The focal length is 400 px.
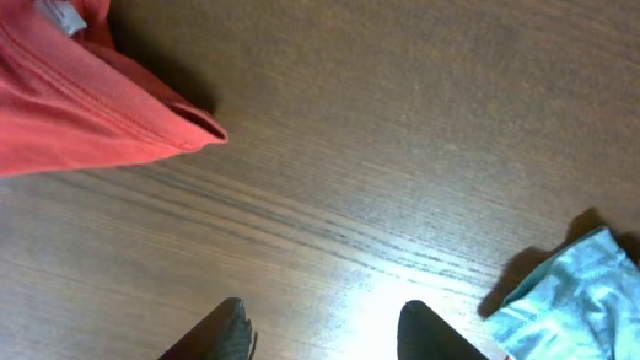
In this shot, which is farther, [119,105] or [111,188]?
[111,188]

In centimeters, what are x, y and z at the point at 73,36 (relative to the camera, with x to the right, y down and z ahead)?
(-12.0, -7.0, 19.2)

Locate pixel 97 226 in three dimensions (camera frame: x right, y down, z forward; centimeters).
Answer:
(-14.3, 3.0, 25.7)

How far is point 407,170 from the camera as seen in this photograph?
0.244m

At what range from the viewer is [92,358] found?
29.2 cm

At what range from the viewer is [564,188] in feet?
0.812

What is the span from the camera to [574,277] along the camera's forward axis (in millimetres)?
253

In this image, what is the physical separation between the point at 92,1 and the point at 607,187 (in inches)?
12.32

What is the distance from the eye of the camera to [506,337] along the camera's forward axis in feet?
0.869

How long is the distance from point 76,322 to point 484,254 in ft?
0.937

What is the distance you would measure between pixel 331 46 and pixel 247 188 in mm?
99

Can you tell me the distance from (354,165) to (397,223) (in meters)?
0.048

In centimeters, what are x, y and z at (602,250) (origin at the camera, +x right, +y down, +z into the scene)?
(17.4, 4.3, 24.3)

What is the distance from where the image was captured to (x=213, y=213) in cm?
25.3

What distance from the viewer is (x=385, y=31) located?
0.218 m

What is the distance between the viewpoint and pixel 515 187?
0.811 feet

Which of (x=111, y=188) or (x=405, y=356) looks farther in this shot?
(x=111, y=188)

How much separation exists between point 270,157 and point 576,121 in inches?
7.23

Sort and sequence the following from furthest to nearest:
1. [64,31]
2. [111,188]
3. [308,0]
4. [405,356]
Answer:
[111,188] > [308,0] > [64,31] > [405,356]

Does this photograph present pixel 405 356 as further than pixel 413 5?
No

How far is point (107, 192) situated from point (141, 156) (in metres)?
0.050

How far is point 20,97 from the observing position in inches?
7.54

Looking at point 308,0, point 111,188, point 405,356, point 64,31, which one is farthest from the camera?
point 111,188
